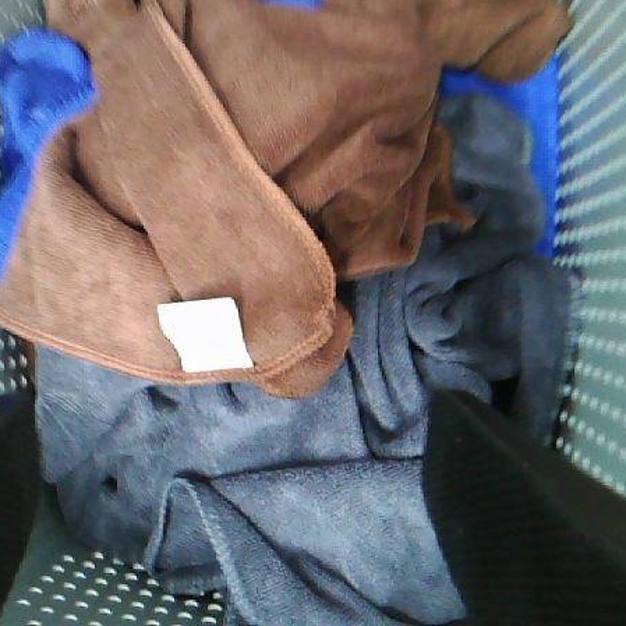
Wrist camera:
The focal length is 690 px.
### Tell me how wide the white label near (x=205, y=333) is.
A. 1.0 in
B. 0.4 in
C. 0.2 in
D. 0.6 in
A. 1.0 in

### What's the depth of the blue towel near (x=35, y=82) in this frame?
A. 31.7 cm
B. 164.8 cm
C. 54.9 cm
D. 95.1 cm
A. 31.7 cm

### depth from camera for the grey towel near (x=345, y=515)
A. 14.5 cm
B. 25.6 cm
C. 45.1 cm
B. 25.6 cm

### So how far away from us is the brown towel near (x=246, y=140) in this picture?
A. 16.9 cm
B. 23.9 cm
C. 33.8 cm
B. 23.9 cm

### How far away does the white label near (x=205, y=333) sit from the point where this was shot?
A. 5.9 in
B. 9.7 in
B. 9.7 in

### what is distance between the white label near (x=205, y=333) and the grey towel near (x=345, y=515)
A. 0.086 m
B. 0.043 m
A. 0.086 m

